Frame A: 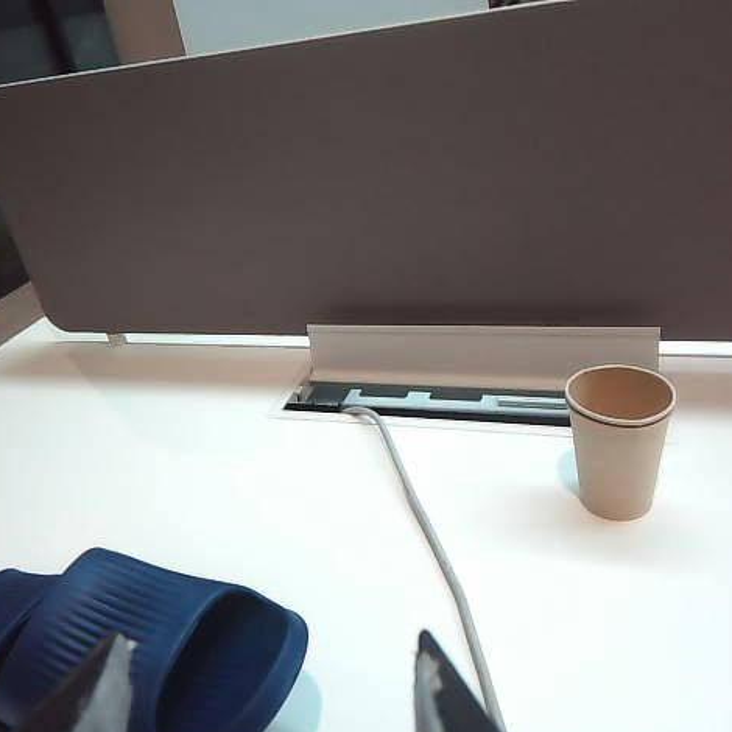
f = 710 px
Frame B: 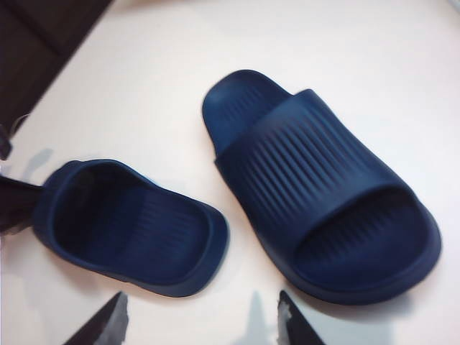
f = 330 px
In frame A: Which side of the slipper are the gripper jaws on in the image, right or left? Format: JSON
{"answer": "right"}
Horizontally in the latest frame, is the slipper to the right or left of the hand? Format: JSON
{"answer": "right"}
